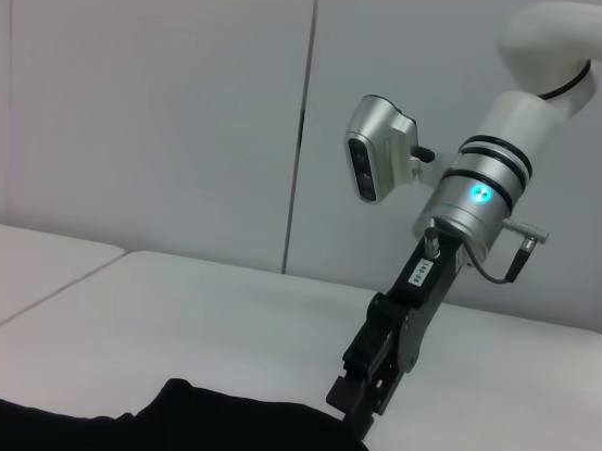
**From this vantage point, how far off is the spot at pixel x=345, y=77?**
Roughly 0.779 metres.

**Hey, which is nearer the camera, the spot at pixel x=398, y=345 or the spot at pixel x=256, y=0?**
The spot at pixel x=398, y=345.

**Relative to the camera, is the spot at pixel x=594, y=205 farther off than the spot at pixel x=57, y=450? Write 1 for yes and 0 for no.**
1

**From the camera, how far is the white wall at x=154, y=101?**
Roughly 0.823 metres.

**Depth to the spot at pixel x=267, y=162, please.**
Roughly 0.818 metres.

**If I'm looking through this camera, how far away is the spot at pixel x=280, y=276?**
Roughly 0.823 metres.

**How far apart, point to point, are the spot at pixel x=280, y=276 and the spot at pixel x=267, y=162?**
Roughly 0.143 metres.

